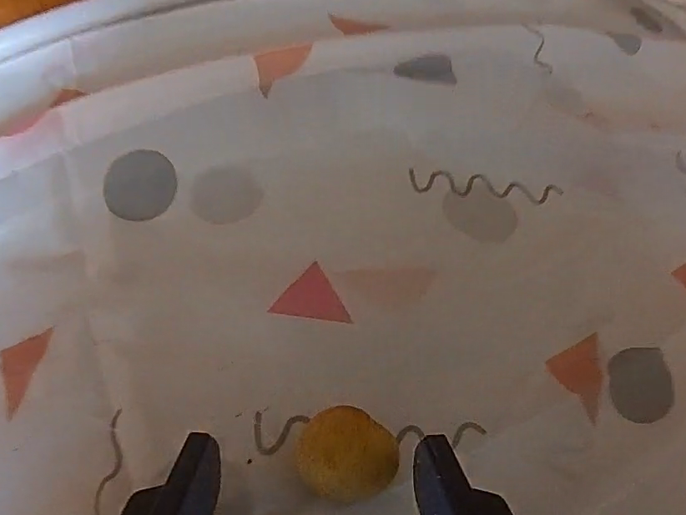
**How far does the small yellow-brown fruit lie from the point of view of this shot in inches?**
4.9 in.

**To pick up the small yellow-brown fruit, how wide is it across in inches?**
1.0 in.

